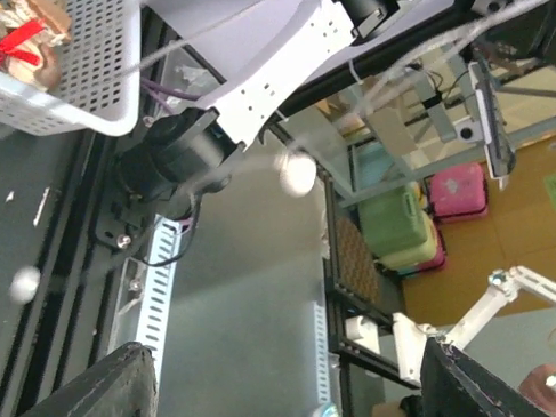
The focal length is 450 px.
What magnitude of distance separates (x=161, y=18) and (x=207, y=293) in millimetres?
438

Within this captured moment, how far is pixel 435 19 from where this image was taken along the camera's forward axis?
0.704 m

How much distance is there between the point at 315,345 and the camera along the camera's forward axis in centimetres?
77.5

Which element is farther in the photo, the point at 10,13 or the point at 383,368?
the point at 383,368

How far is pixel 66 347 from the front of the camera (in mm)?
417

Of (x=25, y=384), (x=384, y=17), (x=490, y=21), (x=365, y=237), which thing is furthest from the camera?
(x=365, y=237)

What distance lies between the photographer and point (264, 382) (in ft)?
2.062

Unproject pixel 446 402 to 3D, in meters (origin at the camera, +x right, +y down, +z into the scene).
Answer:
(0.031, 0.035, 0.080)

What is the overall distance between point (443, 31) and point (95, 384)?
760 mm

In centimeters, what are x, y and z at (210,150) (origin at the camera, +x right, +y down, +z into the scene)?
(-6.8, -5.9, 46.0)

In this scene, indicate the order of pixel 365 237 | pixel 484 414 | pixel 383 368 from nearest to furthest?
pixel 484 414 < pixel 383 368 < pixel 365 237

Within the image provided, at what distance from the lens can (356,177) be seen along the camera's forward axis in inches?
127.26

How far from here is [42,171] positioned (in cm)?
45.5

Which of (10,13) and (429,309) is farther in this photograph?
(429,309)

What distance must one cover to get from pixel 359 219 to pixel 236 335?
2.656 meters

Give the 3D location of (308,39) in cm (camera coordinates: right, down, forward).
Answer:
(3.3, -17.9, 47.6)

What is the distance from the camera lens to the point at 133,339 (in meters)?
0.474

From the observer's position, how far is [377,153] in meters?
3.216

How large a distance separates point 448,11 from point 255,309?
0.548 metres

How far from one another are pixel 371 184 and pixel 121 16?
2.762 meters

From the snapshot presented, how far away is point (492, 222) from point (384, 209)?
0.832m

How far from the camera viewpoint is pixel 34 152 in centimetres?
45.5

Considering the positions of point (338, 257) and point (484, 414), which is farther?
point (338, 257)
